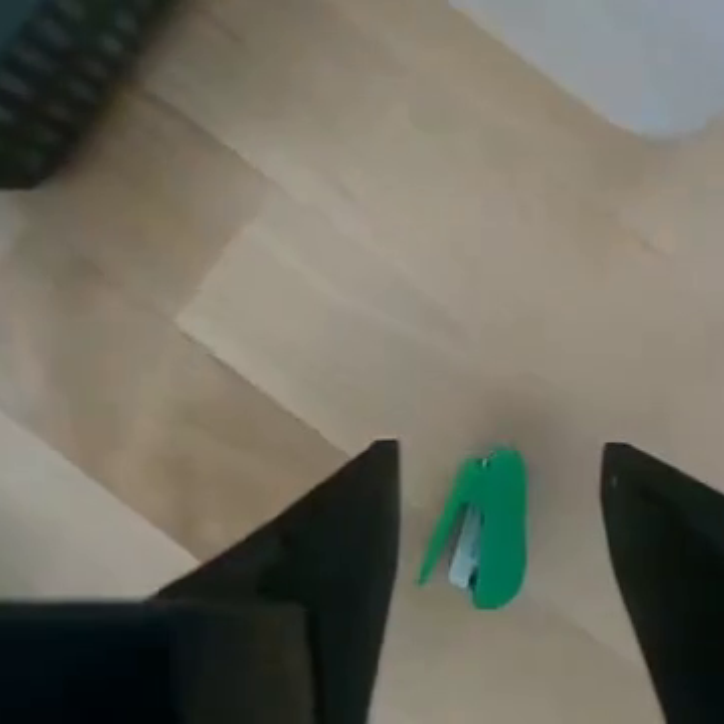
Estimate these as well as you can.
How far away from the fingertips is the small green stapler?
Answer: Approximately 6.7 centimeters
